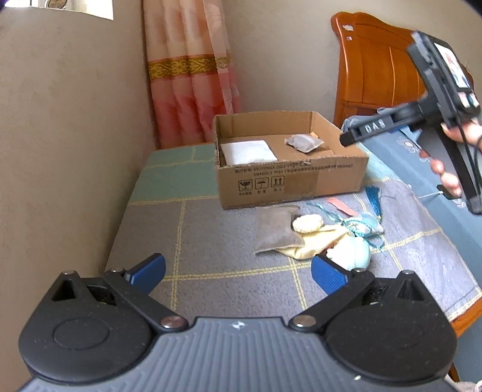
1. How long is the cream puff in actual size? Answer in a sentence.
Judging from the image, the cream puff is about 1.7 inches long.
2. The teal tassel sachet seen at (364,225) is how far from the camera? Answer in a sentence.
The teal tassel sachet seen at (364,225) lies at roughly 11.3 inches from the camera.
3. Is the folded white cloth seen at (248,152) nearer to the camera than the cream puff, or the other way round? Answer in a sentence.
In the depth comparison of the cream puff and the folded white cloth seen at (248,152), the closer one is the cream puff.
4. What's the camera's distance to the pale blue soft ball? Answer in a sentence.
Looking through the camera, the pale blue soft ball is about 8.9 inches away.
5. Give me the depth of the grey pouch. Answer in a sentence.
The camera depth at the grey pouch is 11.2 inches.
